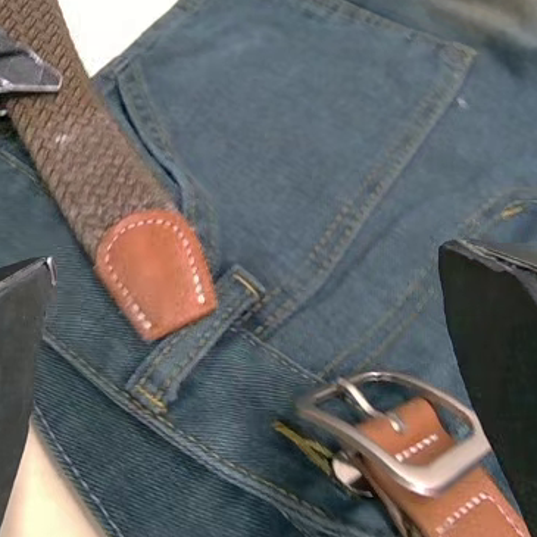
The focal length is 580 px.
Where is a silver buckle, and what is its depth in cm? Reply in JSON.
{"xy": [430, 480], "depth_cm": 12.4}
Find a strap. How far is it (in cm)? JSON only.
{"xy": [144, 247], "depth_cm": 17.3}
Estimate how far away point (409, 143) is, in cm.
21.6
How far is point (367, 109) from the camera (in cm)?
22.5
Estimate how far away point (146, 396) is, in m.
0.153
